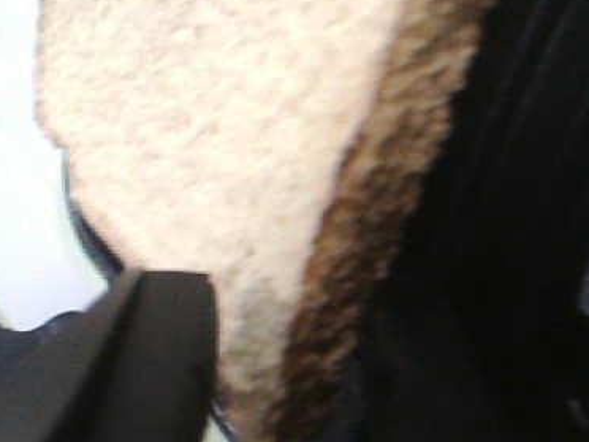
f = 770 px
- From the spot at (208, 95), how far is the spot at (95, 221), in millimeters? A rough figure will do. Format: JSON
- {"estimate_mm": 49}
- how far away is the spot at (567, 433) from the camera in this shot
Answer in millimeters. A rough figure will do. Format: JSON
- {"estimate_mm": 118}
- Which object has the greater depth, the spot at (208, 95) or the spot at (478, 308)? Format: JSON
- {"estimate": "spot at (208, 95)"}
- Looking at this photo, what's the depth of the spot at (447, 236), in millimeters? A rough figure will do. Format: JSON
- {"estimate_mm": 130}
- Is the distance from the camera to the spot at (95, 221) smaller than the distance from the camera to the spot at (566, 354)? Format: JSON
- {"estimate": false}
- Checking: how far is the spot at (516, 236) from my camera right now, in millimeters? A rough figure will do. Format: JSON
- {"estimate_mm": 122}
